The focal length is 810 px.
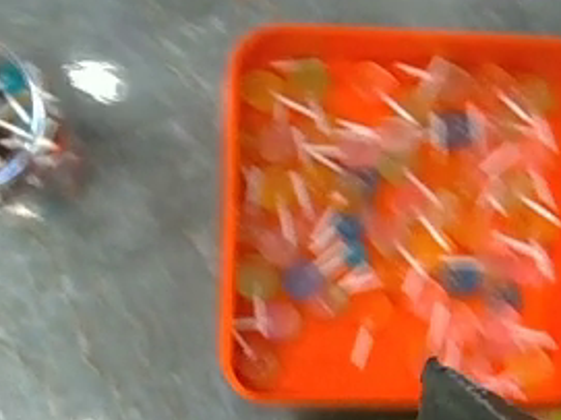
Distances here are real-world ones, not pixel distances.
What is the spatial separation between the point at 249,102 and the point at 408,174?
96 mm

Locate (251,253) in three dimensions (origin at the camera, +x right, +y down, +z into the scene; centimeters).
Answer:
(-1.6, 2.4, 44.0)

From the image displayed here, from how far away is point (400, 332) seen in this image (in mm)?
446

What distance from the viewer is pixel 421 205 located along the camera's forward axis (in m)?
0.454

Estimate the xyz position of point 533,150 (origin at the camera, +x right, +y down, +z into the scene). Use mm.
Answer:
(139, -32, 467)

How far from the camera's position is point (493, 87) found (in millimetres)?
468

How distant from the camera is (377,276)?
1.468 ft

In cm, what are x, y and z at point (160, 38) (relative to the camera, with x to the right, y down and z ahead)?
(-6.7, -9.5, 45.6)

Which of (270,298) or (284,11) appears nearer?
(270,298)

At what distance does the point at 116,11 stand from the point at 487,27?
0.210 m

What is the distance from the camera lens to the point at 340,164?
17.70 inches

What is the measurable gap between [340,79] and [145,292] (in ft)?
0.520

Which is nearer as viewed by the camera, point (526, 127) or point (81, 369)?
point (81, 369)

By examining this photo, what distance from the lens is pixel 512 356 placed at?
0.448 metres

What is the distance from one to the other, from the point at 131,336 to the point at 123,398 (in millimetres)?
34

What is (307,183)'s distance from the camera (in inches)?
17.61

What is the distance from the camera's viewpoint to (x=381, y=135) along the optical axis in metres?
0.453

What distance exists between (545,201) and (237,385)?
20.4 cm

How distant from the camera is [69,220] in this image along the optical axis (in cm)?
43.7

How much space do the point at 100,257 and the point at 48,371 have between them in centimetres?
6.8
